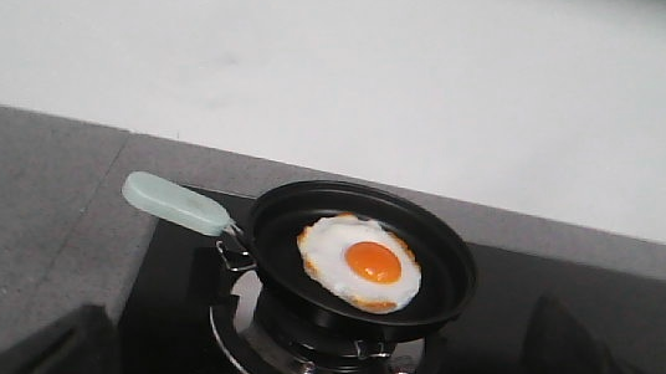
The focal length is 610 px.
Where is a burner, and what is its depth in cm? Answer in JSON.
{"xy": [317, 370], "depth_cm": 40.7}
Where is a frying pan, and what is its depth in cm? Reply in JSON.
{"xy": [292, 206], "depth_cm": 46.2}
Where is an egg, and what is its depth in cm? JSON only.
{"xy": [358, 260], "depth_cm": 41.9}
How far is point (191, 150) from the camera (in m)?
0.659
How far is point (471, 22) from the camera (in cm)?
61.5
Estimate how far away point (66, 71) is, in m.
0.626
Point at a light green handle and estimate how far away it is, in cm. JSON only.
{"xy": [157, 196], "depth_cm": 35.6}
